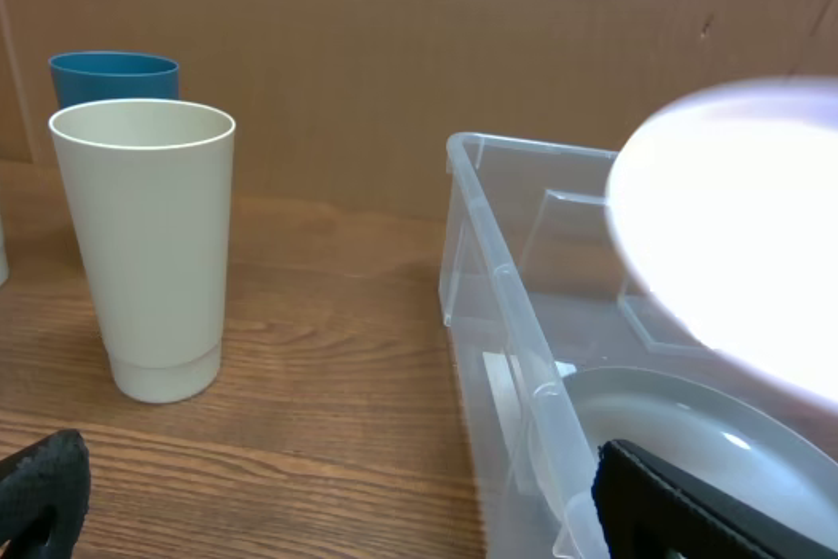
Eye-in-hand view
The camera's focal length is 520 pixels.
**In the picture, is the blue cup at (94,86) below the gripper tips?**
No.

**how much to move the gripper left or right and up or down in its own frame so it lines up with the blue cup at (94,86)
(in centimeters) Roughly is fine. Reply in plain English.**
Aligning the claw with the blue cup at (94,86) in the tool frame takes 17 centimeters left and 3 centimeters up.

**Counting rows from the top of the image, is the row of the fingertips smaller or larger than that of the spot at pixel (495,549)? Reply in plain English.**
The row number is smaller for the fingertips.

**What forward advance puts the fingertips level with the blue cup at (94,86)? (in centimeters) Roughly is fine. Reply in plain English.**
The approach depth from the fingertips to the blue cup at (94,86) is about 29 centimeters.

